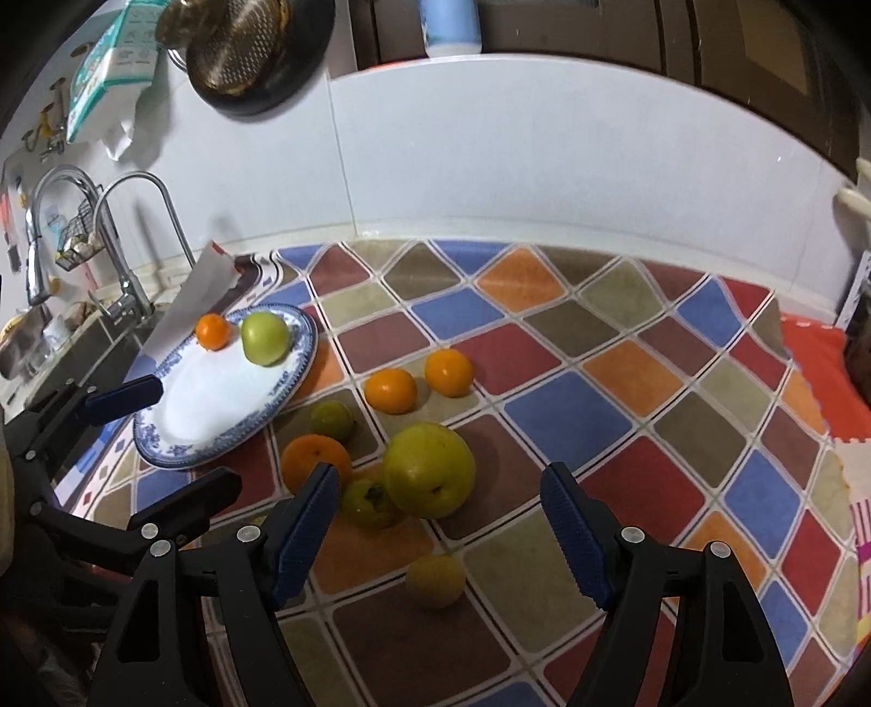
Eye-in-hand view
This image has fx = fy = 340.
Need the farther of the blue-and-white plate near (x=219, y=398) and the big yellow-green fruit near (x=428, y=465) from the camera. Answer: The blue-and-white plate is further away.
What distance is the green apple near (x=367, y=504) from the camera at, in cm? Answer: Around 16.0 centimetres.
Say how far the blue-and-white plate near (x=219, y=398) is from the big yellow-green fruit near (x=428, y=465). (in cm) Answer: About 22.0 centimetres apart.
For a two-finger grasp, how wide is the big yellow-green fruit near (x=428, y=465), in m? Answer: Around 0.046 metres across.
